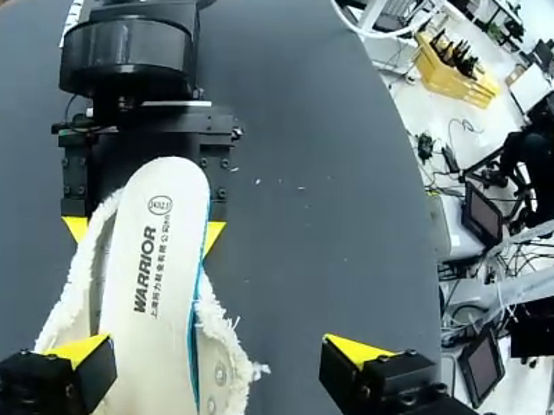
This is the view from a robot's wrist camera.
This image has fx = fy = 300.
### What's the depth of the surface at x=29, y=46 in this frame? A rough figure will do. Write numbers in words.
twenty-five centimetres

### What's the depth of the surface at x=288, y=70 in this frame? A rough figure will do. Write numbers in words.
thirty-two centimetres

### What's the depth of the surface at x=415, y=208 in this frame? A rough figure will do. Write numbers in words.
twenty-nine centimetres

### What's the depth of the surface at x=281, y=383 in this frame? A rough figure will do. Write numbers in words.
nineteen centimetres

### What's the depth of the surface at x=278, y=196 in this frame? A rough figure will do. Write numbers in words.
twenty-five centimetres

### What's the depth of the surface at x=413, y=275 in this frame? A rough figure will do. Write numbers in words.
twenty-six centimetres

